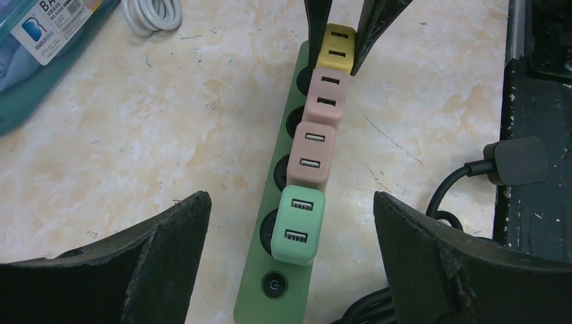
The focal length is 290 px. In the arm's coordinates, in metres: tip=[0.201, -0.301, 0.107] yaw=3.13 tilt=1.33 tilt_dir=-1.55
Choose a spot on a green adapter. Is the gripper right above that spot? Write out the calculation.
Green adapter: pixel (303, 200)
Going straight down, the gripper lands at: (294, 209)
Error right in the image ≈ 0.006 m
Error up in the image ≈ 0.005 m
Image right, in the arm's axes = (cos(yaw), sin(yaw)) = (cos(3.13), sin(3.13)) = (-1.000, 0.012)
Image up, in the arm's axes = (-sin(yaw), cos(yaw)) = (-0.012, -1.000)
Move = error right * image right + error up * image up = 0.006 * (-1.000, 0.012) + 0.005 * (-0.012, -1.000) = (-0.006, -0.005) m
Target = tip + move = (0.201, -0.301) + (-0.006, -0.005) = (0.195, -0.306) m
Distance to move = sqrt((-0.006)^2 + (-0.005)^2) = 0.008 m
Lined up (within 0.02 m)? 0.008 < 0.02, so yes
